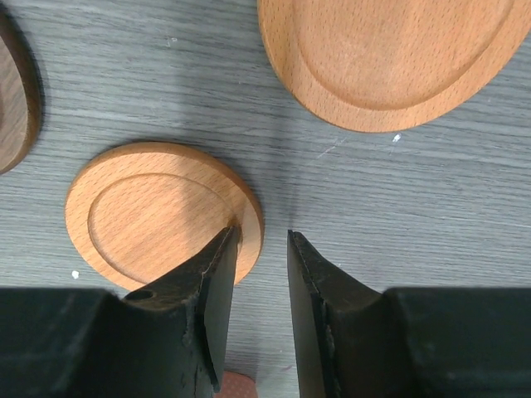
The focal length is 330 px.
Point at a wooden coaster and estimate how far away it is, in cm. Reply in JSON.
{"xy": [148, 203], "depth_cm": 13.7}
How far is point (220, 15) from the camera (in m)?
0.107
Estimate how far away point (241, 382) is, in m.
0.222
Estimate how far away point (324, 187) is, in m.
0.145
